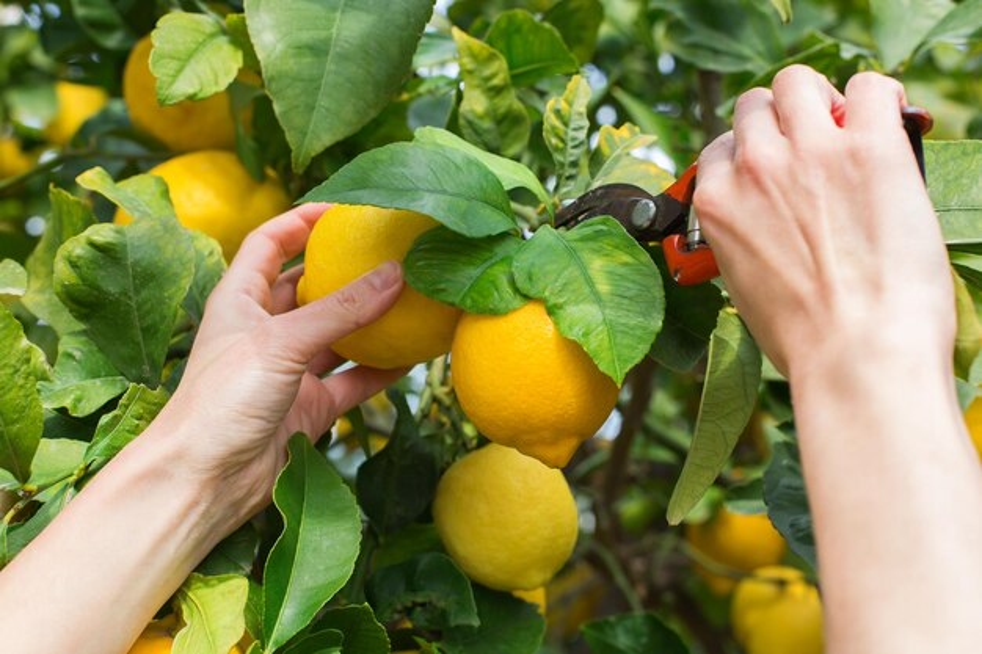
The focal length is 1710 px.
1. quick q: the ripe lemon located at <218, 196> farther from cam than the green leaf located at <719, 411>? (Y/N)
Y
2. What's the spatial distance between the green leaf located at <719, 411> and point <47, 482> in centimetres?
Roughly 28.3cm
3. Checking: how far is point <761, 49> from my camera right now in centimetres?
Roughly 95.4cm
4. What's the distance from my viewpoint to point <214, 334> in centimetres?
Roughly 74.4cm
5. What's the camera depth reading for point <47, 482> in centimetres?
Roughly 71.7cm
6. Taking 30cm as the threshold, is the pruning shears beyond it from the camera? (Y/N)
Y
7. Guess how far point <686, 270> is from the lens. [centimetres]
Roughly 68.7cm
